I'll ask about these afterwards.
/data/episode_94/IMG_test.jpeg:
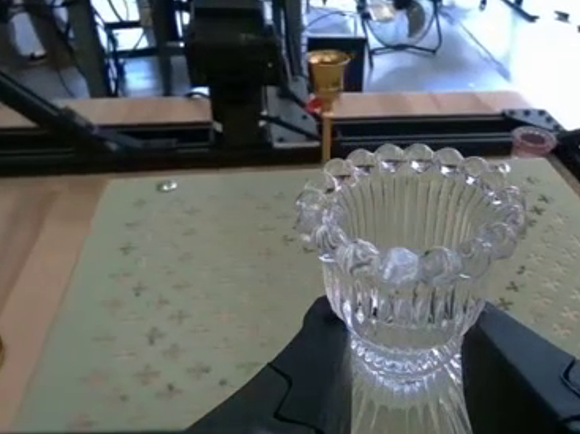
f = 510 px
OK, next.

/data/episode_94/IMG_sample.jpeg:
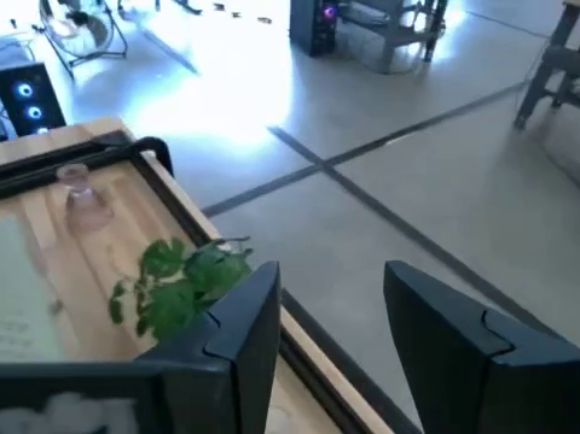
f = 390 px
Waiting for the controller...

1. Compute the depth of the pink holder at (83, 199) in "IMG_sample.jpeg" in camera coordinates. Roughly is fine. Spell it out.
sixty-one centimetres
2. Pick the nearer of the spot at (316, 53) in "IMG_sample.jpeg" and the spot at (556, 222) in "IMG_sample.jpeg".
the spot at (556, 222) in "IMG_sample.jpeg"
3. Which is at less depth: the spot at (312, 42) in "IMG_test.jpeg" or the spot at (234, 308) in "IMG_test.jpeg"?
the spot at (234, 308) in "IMG_test.jpeg"
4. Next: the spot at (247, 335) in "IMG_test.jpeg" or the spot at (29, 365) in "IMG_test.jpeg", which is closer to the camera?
the spot at (247, 335) in "IMG_test.jpeg"
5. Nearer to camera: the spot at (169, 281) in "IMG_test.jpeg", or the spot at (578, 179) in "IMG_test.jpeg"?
the spot at (169, 281) in "IMG_test.jpeg"
